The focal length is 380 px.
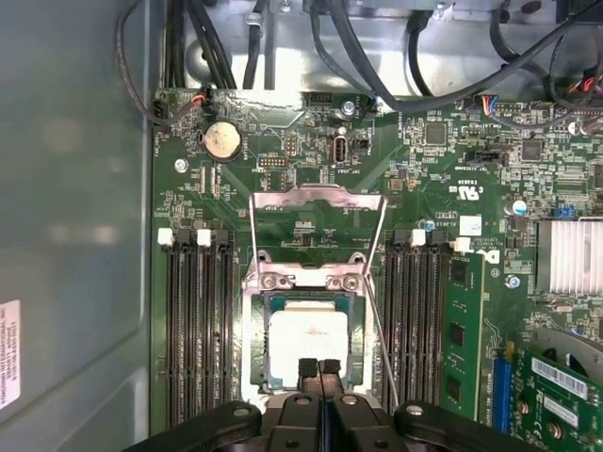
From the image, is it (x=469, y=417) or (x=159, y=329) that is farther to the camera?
(x=159, y=329)

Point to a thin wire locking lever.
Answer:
[382, 340]

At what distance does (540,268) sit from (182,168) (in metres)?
0.215

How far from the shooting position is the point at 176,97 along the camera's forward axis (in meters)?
0.212

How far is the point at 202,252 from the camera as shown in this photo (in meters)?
0.208

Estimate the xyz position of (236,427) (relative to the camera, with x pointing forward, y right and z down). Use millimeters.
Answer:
(99, -17, 53)

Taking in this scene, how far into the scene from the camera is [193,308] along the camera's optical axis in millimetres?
210

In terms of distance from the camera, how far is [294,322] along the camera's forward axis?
209 millimetres

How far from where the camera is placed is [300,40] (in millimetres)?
228

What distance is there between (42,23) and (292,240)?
0.474 ft

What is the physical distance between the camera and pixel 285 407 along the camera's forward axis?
0.361ft

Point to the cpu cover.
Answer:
(317, 195)

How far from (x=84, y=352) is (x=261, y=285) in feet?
0.300

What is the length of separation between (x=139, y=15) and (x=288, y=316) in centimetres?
17.8

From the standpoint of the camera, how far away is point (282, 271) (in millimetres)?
211

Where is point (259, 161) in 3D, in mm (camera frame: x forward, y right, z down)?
(214, -23, -39)

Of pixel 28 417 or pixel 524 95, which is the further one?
pixel 524 95

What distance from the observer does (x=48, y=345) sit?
12.6 centimetres

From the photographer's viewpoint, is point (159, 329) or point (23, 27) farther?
point (159, 329)
